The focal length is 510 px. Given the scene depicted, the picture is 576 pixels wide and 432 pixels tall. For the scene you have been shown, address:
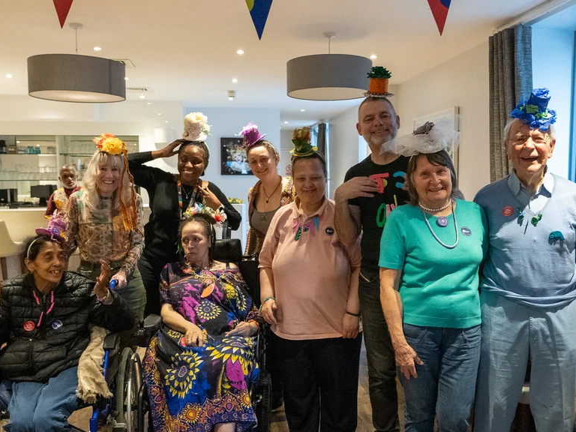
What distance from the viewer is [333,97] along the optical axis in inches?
173

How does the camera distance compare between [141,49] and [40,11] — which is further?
[141,49]

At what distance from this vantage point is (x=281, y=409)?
10.5 feet

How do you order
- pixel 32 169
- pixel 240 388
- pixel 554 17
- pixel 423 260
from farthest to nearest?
pixel 32 169 > pixel 554 17 > pixel 240 388 > pixel 423 260

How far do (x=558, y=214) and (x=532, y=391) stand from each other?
0.67 metres

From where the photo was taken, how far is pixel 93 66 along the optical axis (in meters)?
3.75

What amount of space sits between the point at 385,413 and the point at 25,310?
5.30 ft

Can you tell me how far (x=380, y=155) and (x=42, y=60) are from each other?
2.74m

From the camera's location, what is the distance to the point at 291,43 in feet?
17.2

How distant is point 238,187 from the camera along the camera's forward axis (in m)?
10.5

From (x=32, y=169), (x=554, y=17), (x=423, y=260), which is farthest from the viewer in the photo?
(x=32, y=169)

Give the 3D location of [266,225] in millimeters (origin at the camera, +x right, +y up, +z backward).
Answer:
(-125, -55, -3028)

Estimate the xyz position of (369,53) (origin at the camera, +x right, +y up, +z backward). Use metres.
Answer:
(0.91, 1.81, -5.71)

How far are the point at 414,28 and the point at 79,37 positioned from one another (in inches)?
125

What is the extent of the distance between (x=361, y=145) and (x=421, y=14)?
18.0ft

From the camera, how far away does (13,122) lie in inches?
334

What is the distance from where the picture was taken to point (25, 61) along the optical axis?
6012 millimetres

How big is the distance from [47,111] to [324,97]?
235 inches

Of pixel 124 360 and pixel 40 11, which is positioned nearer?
pixel 124 360

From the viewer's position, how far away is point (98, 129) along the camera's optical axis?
878 cm

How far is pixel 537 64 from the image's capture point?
440 cm

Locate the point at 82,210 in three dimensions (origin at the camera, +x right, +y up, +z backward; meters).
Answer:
(-1.05, 0.03, -2.66)

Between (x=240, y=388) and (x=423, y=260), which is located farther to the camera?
(x=240, y=388)
